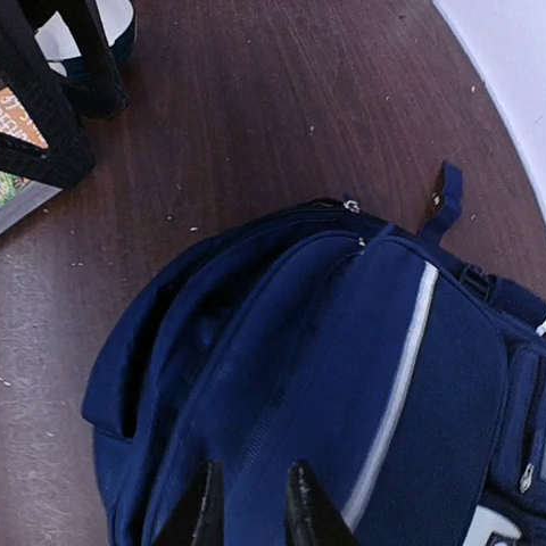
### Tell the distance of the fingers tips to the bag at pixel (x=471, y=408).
174 millimeters

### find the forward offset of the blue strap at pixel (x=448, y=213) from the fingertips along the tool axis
266 millimeters

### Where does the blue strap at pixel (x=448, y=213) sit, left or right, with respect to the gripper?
right

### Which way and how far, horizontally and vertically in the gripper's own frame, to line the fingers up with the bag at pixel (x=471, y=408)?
right: 135 millimeters / down: 70 millimeters

